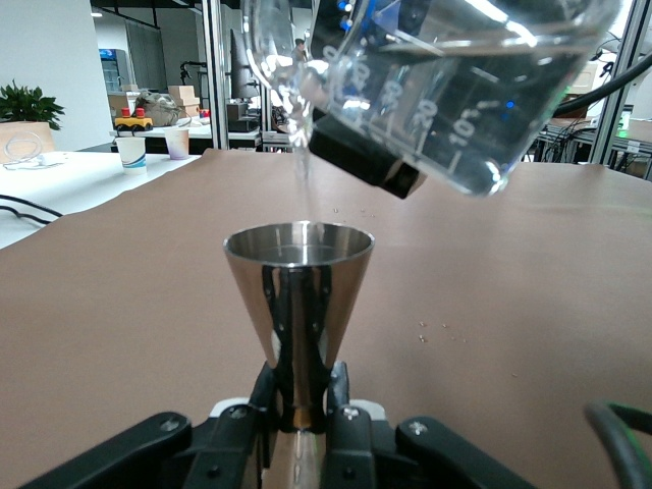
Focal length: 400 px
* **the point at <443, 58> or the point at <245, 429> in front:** point at <245, 429>
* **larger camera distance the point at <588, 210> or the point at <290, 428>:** point at <588, 210>
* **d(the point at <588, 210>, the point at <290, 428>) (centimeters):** 77.8
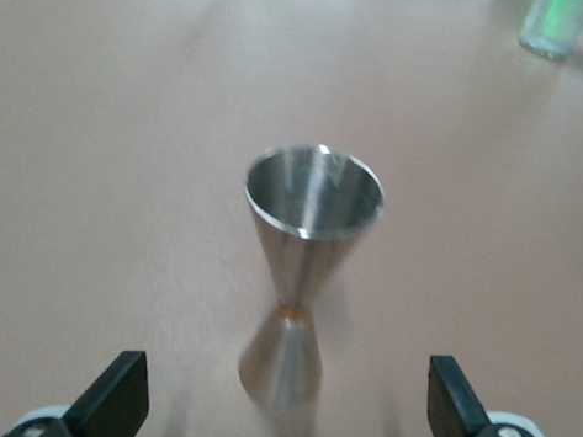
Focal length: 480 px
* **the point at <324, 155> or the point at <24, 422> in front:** point at <24, 422>
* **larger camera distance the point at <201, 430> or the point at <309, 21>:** point at <309, 21>
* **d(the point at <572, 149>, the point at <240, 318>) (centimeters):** 37.2
